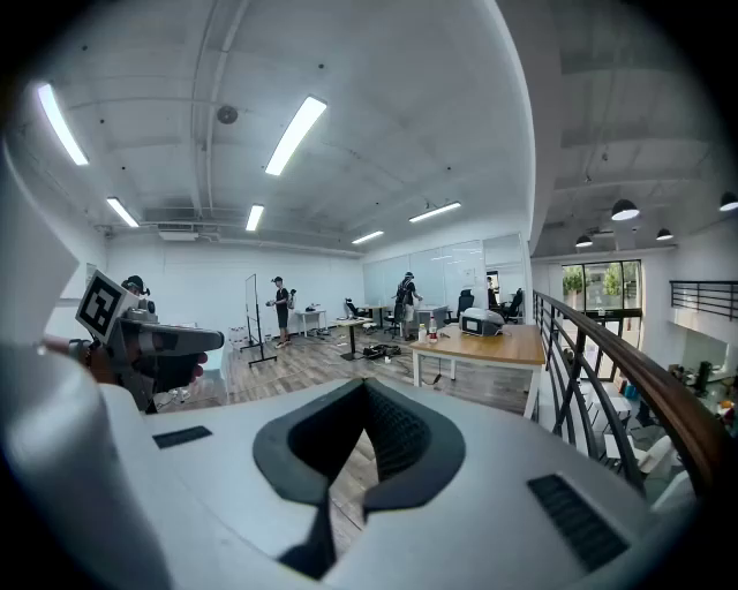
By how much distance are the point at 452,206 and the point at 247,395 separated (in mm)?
4712

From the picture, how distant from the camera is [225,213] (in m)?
3.499

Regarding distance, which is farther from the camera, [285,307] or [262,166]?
[285,307]

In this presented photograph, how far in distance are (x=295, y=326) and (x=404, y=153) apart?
543.6cm

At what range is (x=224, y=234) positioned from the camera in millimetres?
3583

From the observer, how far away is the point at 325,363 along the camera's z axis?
10.012ft

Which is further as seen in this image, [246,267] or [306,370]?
[246,267]

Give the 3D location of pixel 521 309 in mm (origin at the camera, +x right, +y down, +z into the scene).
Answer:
(4542, 500, 4148)

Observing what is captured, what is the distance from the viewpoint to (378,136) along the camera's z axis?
235.7 centimetres

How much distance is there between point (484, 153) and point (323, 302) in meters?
6.011

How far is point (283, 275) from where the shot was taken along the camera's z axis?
200.63 inches

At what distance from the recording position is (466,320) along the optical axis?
1.560 metres

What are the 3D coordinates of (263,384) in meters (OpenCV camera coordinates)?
(-1.551, 1.364, 2.178)

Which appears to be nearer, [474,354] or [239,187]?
[474,354]

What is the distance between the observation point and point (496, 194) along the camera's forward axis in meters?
3.338

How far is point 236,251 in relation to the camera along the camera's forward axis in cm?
423.3

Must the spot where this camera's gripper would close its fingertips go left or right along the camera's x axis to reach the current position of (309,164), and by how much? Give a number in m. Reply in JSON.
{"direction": "left", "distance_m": 1.138}

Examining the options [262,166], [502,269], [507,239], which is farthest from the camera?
[502,269]

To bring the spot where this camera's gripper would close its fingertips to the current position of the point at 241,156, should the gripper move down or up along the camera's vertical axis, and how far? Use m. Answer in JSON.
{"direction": "up", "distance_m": 2.420}

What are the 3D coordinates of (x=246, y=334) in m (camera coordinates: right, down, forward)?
(-3.287, 1.142, 4.068)

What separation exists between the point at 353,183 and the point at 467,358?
163.88 inches

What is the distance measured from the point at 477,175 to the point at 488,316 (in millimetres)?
3589

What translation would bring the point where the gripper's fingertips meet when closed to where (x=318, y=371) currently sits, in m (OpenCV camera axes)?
(-0.811, 1.264, 2.580)

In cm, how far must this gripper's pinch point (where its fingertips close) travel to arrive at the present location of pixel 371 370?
281.9

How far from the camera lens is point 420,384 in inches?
56.77

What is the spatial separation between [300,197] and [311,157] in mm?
1459

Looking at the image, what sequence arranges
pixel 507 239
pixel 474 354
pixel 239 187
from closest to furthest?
pixel 474 354, pixel 239 187, pixel 507 239
